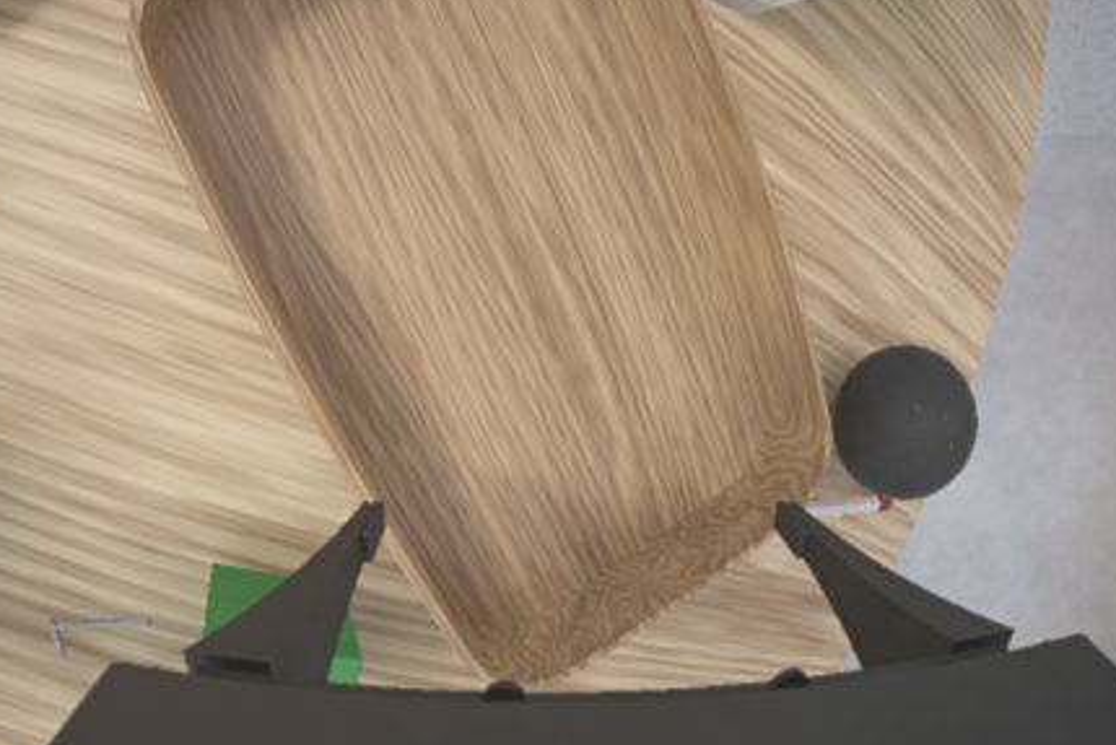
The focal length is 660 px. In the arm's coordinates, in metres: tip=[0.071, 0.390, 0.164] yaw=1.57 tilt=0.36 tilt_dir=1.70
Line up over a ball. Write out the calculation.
Ball: pixel (904, 421)
Where the gripper would land: (489, 430)
Gap right in the image ~ 0.144 m
Gap up in the image ~ 0.001 m
Image right, in the arm's axes = (cos(yaw), sin(yaw)) = (cos(1.57), sin(1.57)) = (0.001, 1.000)
Image up, in the arm's axes = (-sin(yaw), cos(yaw)) = (-1.000, 0.001)
Move = gap right * image right + gap up * image up = 0.144 * (0.001, 1.000) + 0.001 * (-1.000, 0.001) = (-0.001, 0.144) m
Target = tip + move = (0.071, 0.390) + (-0.001, 0.144) = (0.070, 0.534) m
Distance to move = sqrt((-0.001)**2 + 0.144**2) = 0.144 m
Lined up already (within 0.02 m)? 0.144 >= 0.02, so no
